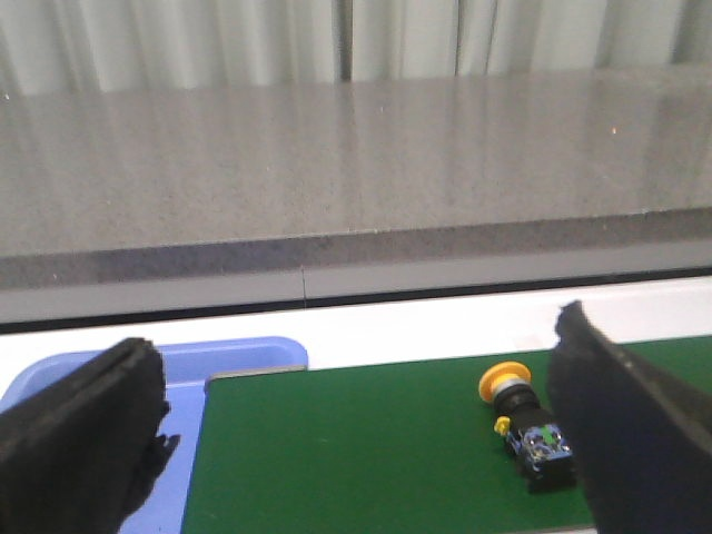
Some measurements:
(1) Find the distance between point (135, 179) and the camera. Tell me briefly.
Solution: Estimated at 0.724 m.
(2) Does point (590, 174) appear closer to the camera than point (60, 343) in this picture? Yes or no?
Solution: No.
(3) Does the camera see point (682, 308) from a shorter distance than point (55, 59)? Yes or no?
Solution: Yes.
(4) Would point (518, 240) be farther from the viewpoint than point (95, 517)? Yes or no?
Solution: Yes.
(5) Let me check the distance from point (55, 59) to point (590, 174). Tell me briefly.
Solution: 1.002 m
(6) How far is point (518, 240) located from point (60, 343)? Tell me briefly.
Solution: The distance is about 0.505 m.
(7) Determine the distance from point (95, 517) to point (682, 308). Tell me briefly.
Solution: roughly 0.658 m
